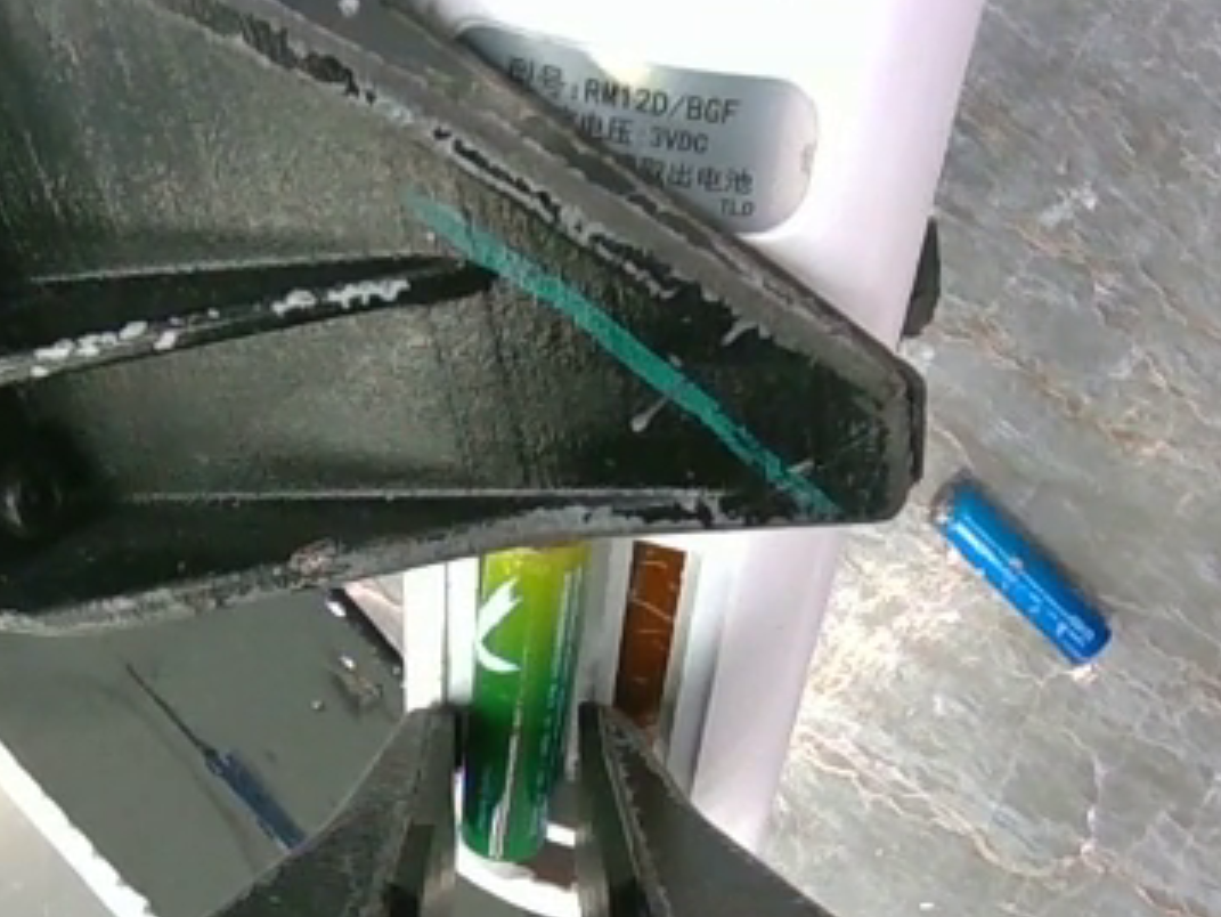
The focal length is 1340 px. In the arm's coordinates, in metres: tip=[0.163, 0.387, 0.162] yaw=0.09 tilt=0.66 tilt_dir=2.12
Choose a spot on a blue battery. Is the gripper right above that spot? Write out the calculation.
Blue battery: pixel (1010, 562)
Spot straight below the gripper: (510, 727)
Error right in the image: about 0.056 m
Error up in the image: about -0.017 m (measured in the arm's xy plane; from this camera angle, the point appears above the landing spot)
Image right, in the arm's axes = (cos(yaw), sin(yaw)) = (cos(0.09), sin(0.09)) = (0.996, 0.090)
Image up, in the arm's axes = (-sin(yaw), cos(yaw)) = (-0.090, 0.996)
Move = error right * image right + error up * image up = 0.056 * (0.996, 0.090) + (-0.017) * (-0.090, 0.996) = (0.057, -0.012) m
Target = tip + move = (0.163, 0.387) + (0.057, -0.012) = (0.220, 0.375) m
Length of the move = sqrt(0.057^2 + (-0.012)^2) = 0.058 m
Lined up (within 0.02 m)? 0.058 >= 0.02, so no
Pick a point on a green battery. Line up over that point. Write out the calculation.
Green battery: pixel (531, 586)
Spot straight below the gripper: (510, 727)
Error right in the image: about 0.007 m
Error up in the image: about 0.021 m
Image right, in the arm's axes = (cos(yaw), sin(yaw)) = (cos(0.09), sin(0.09)) = (0.996, 0.090)
Image up, in the arm's axes = (-sin(yaw), cos(yaw)) = (-0.090, 0.996)
Move = error right * image right + error up * image up = 0.007 * (0.996, 0.090) + 0.021 * (-0.090, 0.996) = (0.005, 0.022) m
Target = tip + move = (0.163, 0.387) + (0.005, 0.022) = (0.168, 0.409) m
Length of the move = sqrt(0.005^2 + 0.022^2) = 0.023 m
Lined up to begin with (within 0.02 m)? 0.023 >= 0.02, so no
